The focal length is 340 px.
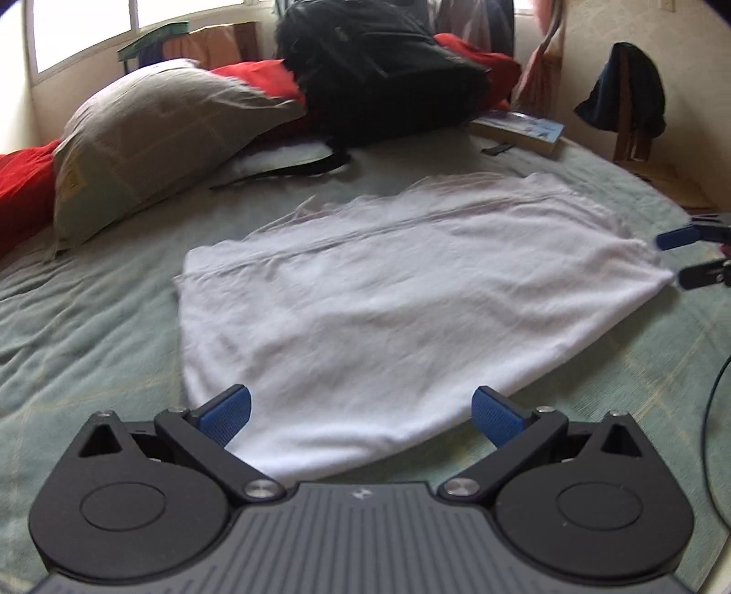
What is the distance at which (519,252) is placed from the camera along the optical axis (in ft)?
0.934

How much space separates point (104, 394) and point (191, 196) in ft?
1.076

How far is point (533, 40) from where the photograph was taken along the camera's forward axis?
4.498 feet

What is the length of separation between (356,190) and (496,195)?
0.170 m

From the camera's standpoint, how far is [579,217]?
13.10 inches

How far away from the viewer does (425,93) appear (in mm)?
472

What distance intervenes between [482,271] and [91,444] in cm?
27.2

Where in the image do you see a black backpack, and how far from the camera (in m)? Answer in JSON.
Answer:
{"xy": [379, 69], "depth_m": 0.413}

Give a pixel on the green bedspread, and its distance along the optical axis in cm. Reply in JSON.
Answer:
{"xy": [92, 320], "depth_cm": 24.9}

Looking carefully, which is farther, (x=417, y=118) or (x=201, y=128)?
(x=417, y=118)

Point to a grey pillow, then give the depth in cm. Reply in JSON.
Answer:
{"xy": [151, 142], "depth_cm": 39.4}

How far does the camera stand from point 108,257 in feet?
1.084

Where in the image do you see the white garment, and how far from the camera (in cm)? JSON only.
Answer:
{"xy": [402, 293], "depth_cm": 25.0}

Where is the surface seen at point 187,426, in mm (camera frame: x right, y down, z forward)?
(-48, 33, 81)

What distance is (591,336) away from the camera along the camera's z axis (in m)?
0.216

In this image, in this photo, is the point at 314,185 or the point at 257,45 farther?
the point at 257,45

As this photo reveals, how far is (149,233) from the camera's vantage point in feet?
1.185

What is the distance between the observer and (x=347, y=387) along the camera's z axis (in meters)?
0.196

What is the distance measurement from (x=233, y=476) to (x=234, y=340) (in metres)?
0.169

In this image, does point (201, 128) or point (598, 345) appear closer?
point (598, 345)

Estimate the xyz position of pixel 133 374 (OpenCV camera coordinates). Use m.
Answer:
(-0.168, 0.049, 0.206)
